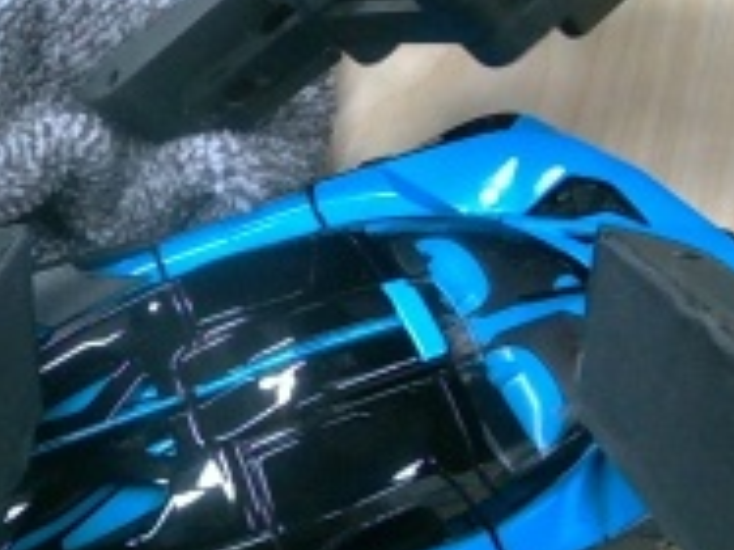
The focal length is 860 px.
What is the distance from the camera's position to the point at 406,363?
4.29 inches

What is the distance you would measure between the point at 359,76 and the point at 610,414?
106 millimetres

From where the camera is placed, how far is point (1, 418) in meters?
0.08

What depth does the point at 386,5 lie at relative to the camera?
122 millimetres

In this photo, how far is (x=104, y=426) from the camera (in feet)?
0.30

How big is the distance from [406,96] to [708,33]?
71mm

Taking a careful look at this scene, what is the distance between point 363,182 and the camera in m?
0.13

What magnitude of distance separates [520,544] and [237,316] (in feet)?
0.14

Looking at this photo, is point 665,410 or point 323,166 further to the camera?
point 323,166

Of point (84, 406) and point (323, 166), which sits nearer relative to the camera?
point (84, 406)

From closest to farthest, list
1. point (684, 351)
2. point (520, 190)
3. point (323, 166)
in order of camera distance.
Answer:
point (684, 351), point (520, 190), point (323, 166)

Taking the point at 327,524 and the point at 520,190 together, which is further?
the point at 520,190

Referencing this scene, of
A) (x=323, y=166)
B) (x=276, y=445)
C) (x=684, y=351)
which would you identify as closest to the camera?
(x=684, y=351)

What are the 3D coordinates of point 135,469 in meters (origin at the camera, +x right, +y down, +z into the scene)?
(-0.027, 0.023, 0.097)

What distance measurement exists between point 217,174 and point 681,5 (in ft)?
0.39

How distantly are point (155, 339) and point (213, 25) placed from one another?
54 mm

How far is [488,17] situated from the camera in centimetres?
11.6

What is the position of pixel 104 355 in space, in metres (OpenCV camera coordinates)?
(-0.032, 0.010, 0.099)

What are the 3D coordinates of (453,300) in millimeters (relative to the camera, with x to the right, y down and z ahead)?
(11, 3, 117)

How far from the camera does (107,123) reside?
0.453 ft

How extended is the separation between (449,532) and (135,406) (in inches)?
1.55

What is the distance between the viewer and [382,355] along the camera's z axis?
0.357 ft

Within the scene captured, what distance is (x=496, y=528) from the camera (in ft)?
0.34
